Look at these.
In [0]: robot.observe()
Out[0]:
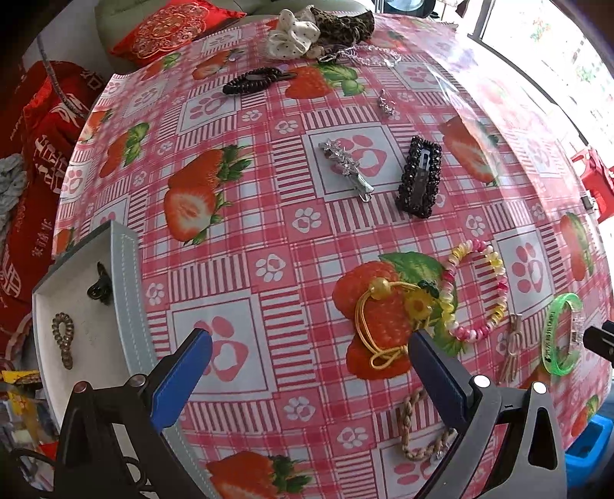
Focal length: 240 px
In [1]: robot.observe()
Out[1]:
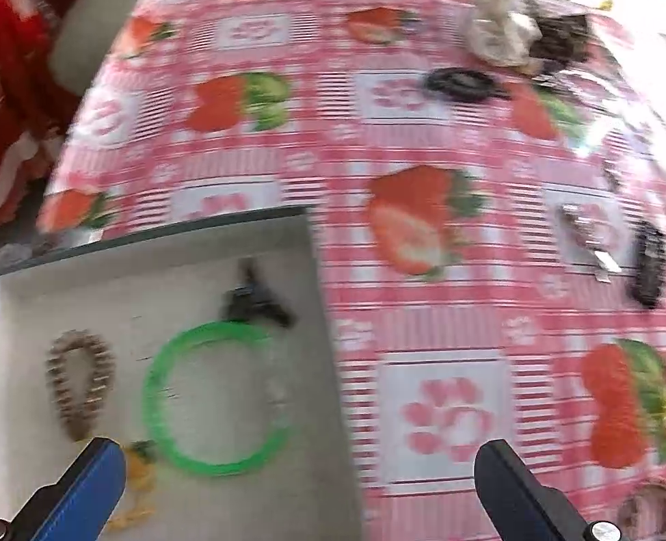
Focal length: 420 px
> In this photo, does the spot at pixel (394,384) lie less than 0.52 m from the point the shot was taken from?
Yes
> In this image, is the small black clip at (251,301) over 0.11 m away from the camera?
Yes
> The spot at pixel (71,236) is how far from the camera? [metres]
0.254 m
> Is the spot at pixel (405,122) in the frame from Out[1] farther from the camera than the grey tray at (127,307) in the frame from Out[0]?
Yes
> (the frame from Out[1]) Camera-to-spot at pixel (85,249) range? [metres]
0.213 m
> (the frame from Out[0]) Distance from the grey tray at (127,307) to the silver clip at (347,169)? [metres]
0.187 m
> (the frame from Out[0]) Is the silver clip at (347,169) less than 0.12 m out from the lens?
No
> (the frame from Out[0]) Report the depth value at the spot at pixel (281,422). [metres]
0.129 m
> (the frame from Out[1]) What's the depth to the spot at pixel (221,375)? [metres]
0.205 m
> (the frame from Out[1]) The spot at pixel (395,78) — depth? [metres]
0.329 m
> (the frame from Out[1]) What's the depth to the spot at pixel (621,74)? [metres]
0.370 m
